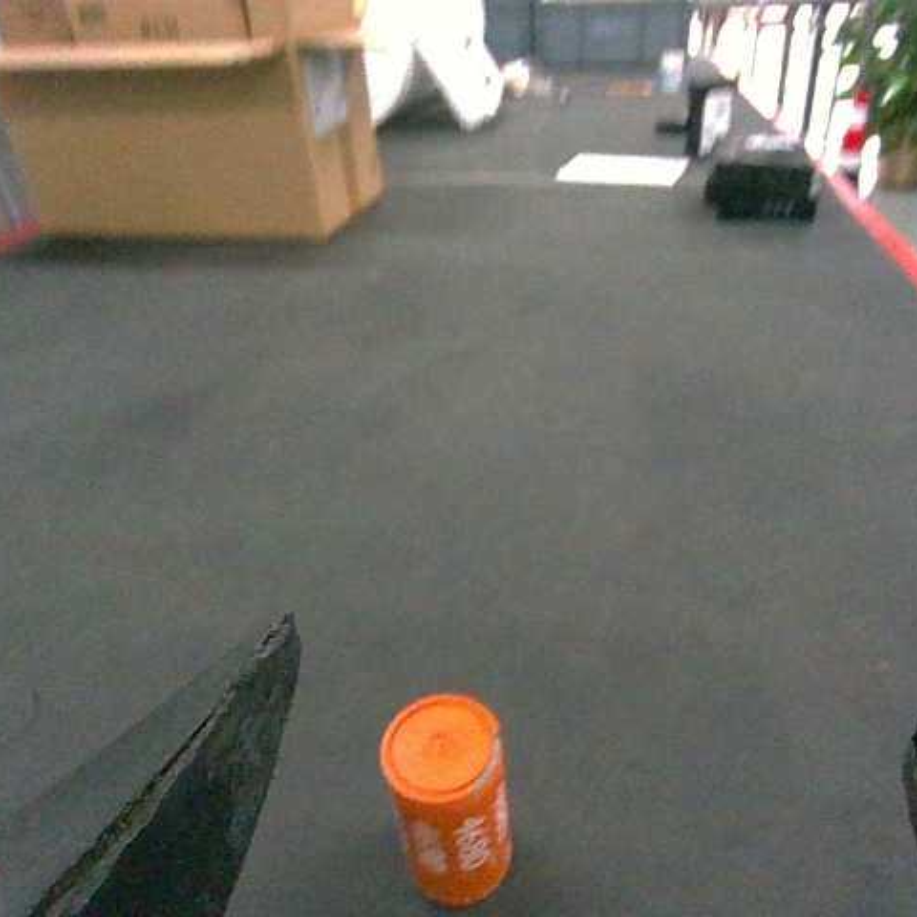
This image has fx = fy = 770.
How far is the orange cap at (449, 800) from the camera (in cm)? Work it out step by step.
True span ≈ 4.3 cm
Opposite edges: (396, 810), (507, 790)
Span in the image = √((507 − 396)² + (810 − 790)²) = 113 px
Depth = focal length × true span ÷ span in the image = 770 × 4.3 ÷ 113 = 29.3 cm
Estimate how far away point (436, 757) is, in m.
0.288
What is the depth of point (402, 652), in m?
0.442
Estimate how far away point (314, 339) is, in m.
0.818
